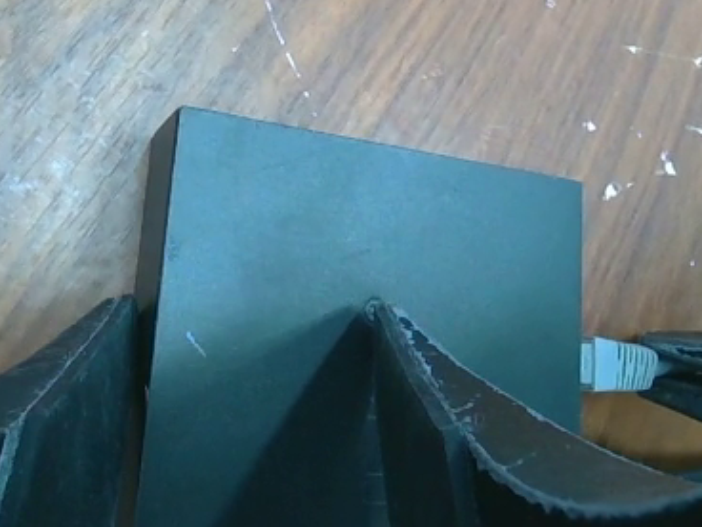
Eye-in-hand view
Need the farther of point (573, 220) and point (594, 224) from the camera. Point (594, 224)
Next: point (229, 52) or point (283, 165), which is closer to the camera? Point (283, 165)
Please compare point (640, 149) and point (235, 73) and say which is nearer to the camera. Point (235, 73)
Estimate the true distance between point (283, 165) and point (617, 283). Roughly 4.6 inches
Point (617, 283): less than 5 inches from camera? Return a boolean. False
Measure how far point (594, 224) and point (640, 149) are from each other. Roughly 1.2 inches
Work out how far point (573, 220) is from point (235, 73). Roughly 3.4 inches
